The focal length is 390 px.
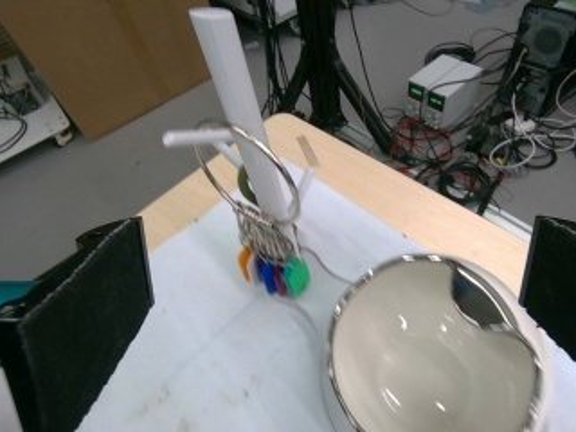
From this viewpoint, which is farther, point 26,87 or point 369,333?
point 26,87

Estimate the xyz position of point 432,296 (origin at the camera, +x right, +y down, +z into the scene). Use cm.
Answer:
(10.3, 5.7, 27.5)

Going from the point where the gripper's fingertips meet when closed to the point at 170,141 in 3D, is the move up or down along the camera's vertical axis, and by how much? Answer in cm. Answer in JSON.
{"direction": "up", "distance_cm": 4.6}

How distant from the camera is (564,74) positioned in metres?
1.24

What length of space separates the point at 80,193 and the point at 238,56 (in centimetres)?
151.9

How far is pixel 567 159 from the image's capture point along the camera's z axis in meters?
1.22

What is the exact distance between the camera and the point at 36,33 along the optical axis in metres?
1.36

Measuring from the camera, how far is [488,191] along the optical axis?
116.4 cm

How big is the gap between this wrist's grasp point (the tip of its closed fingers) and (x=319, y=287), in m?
0.26

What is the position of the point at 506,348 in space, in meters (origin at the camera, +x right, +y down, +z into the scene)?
(0.125, 0.076, 0.220)

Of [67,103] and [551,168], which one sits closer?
[551,168]

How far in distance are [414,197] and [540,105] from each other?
3.862 ft

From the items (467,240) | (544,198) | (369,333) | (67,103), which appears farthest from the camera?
(67,103)

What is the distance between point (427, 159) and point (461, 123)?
232 mm

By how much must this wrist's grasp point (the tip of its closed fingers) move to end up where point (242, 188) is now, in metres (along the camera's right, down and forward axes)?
(-0.044, -0.029, 0.180)

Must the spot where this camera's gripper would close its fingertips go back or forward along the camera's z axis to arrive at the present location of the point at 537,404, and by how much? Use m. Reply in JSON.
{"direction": "forward", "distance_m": 0.086}

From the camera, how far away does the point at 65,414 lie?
62mm

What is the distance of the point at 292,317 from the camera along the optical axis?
360 mm

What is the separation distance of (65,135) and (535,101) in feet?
6.11

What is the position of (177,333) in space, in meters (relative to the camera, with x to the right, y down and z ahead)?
(-0.105, 0.112, 0.371)

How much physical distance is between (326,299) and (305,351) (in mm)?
49

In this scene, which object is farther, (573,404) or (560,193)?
(560,193)

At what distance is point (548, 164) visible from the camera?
1.22 metres

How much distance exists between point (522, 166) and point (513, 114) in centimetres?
20.5

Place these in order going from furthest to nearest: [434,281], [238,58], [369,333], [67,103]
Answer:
[67,103], [369,333], [434,281], [238,58]

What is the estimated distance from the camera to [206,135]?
215 mm

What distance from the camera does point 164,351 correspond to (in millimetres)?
361
